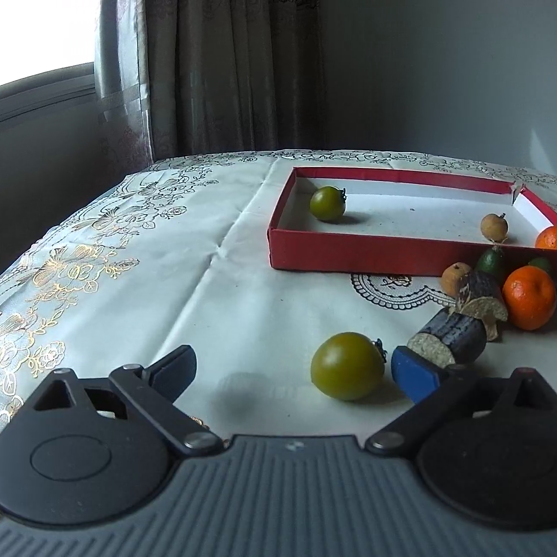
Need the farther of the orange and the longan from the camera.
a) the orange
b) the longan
b)
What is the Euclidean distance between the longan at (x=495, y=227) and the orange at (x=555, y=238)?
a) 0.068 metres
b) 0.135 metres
a)
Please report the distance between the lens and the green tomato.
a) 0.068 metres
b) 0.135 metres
b)
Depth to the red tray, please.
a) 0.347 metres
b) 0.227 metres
b)
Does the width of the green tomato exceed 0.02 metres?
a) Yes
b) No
a)
